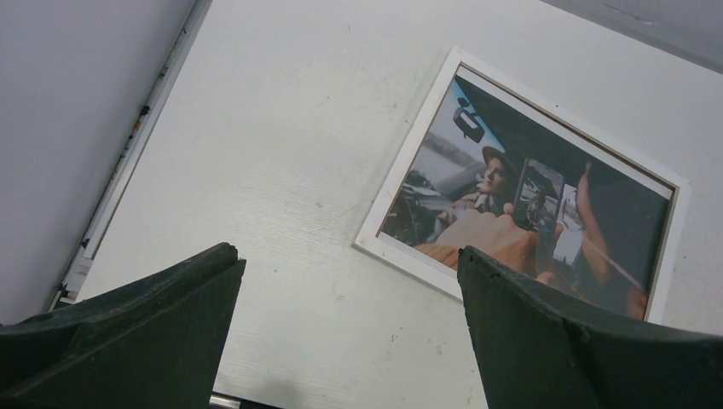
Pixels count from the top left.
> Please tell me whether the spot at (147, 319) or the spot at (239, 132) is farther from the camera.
the spot at (239, 132)
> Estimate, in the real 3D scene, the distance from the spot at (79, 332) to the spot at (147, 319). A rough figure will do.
20 mm
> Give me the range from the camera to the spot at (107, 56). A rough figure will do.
403 mm
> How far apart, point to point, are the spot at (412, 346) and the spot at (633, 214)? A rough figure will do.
403 mm
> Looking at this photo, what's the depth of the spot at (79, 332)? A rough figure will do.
65 mm
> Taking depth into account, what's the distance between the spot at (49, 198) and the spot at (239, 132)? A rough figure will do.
214 mm
